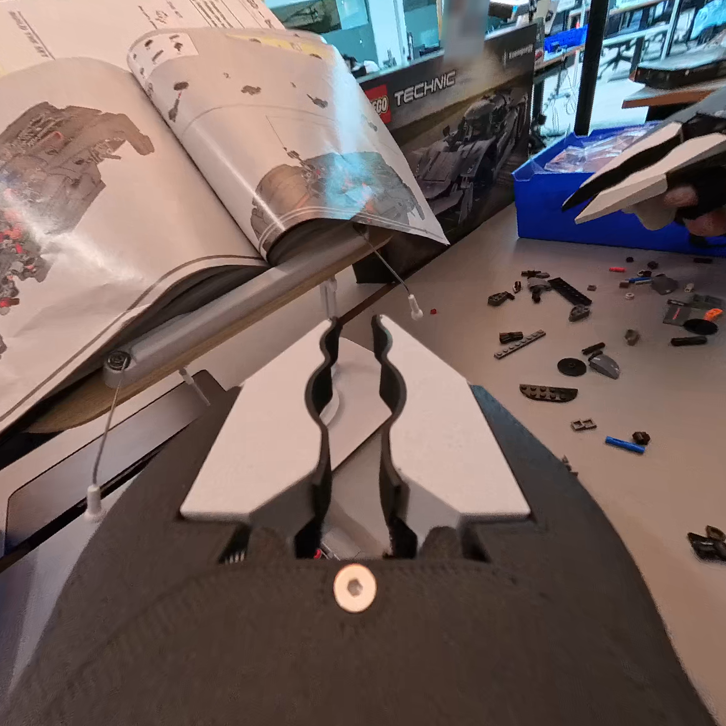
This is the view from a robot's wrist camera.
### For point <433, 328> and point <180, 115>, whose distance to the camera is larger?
point <433, 328>

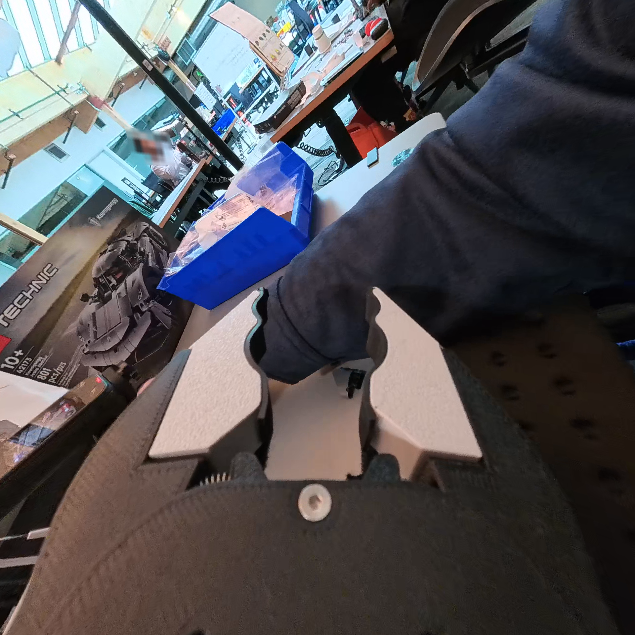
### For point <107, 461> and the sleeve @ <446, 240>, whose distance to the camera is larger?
the sleeve @ <446, 240>

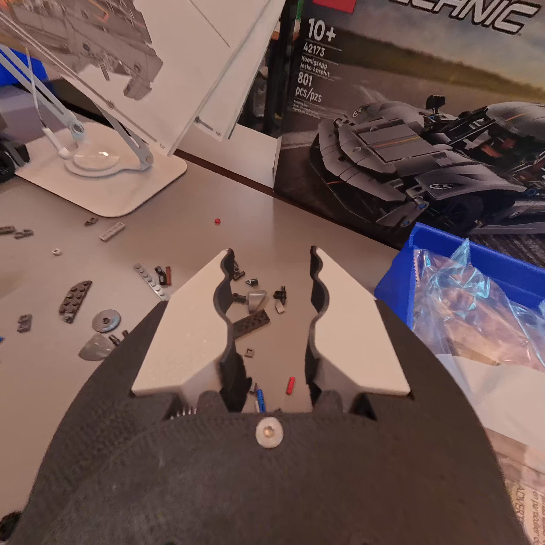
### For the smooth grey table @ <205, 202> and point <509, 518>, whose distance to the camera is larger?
the smooth grey table @ <205, 202>

